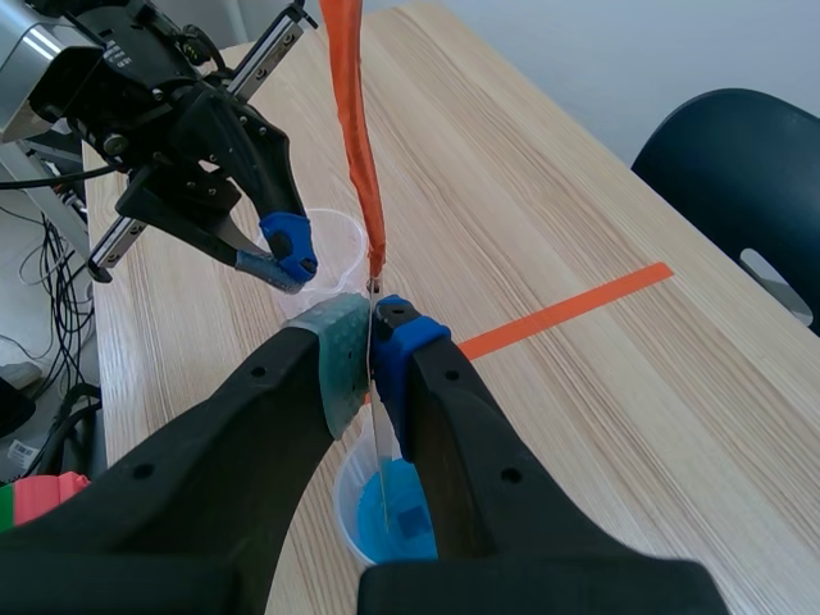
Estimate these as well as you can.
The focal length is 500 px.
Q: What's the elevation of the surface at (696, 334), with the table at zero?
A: 0 millimetres
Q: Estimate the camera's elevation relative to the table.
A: 394 millimetres
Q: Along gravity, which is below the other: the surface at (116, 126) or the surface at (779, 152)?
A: the surface at (779, 152)
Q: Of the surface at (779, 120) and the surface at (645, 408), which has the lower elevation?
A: the surface at (645, 408)
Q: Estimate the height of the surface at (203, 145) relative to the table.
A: 242 millimetres
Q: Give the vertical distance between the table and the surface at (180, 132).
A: 247 millimetres
